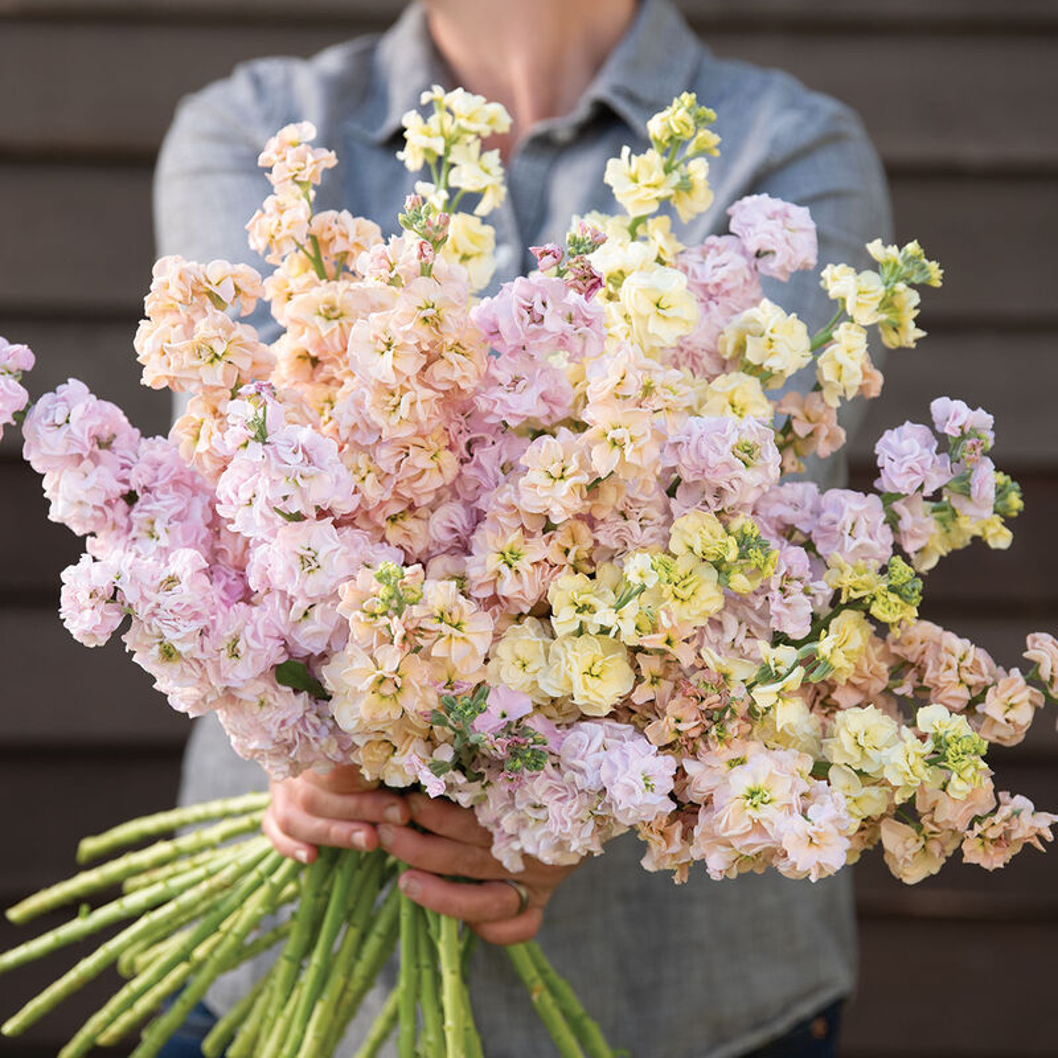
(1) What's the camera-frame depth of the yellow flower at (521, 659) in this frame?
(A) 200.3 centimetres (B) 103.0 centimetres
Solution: B
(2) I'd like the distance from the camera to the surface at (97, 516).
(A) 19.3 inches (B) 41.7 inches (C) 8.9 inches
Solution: B
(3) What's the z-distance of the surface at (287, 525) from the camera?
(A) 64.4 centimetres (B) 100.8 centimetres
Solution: B
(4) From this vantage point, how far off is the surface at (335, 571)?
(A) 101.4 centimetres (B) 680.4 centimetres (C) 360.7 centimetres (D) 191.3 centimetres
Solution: A
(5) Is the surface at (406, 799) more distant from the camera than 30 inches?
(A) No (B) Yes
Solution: B
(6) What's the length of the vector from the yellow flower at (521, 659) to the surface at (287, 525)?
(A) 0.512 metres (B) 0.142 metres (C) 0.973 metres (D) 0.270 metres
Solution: B
